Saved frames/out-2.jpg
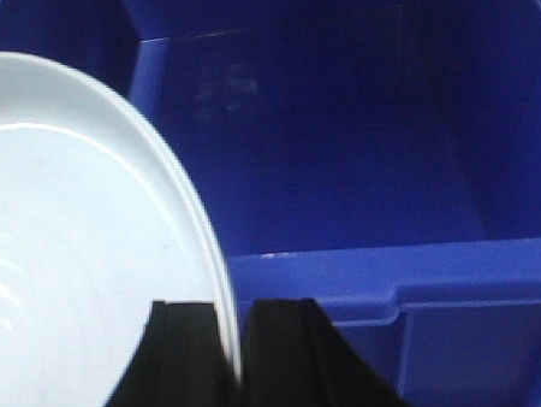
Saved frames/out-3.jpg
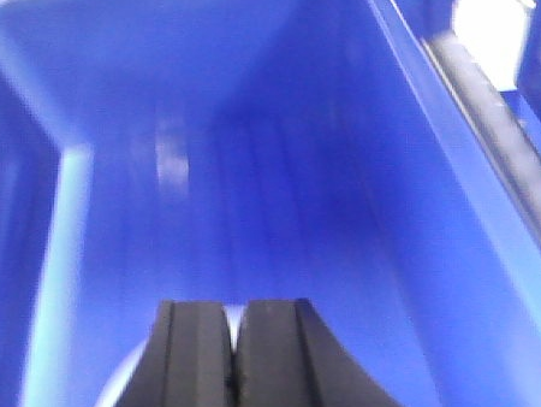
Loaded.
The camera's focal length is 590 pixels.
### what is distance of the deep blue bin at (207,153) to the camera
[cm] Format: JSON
{"result_cm": 56.4}

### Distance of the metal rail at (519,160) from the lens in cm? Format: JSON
{"result_cm": 50.8}

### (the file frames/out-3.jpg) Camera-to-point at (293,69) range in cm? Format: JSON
{"result_cm": 54.3}

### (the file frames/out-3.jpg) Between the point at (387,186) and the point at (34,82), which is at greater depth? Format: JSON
{"result": "point at (34,82)"}

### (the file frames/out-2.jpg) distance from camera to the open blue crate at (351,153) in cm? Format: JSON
{"result_cm": 48.3}

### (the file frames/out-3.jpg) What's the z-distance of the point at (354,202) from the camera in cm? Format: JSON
{"result_cm": 50.1}

